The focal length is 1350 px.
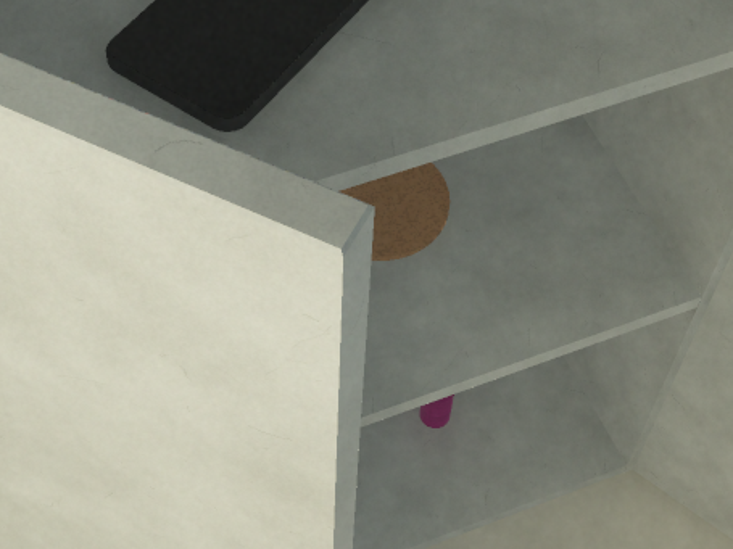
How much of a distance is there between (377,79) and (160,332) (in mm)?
288

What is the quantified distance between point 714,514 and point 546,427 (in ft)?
0.44

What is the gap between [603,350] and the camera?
0.97 meters

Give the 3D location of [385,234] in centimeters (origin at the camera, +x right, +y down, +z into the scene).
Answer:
(1.2, -2.4, 81.8)

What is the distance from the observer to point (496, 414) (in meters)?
1.01

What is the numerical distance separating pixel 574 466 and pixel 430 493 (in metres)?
0.11

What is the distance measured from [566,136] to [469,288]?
0.448 ft

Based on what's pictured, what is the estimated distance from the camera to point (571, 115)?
0.59m

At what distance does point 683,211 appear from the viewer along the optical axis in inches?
31.24

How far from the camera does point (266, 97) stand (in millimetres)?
574

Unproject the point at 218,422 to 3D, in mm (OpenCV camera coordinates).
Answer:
(-39, 39, 351)

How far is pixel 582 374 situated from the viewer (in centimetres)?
101.8

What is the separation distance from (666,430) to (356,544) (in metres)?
0.23

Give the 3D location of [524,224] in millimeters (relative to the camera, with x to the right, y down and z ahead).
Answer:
(97, -31, 830)

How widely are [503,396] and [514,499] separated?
0.279 feet

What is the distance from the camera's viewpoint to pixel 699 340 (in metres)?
0.84

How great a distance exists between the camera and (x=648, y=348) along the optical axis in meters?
0.90

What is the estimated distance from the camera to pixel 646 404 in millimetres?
925
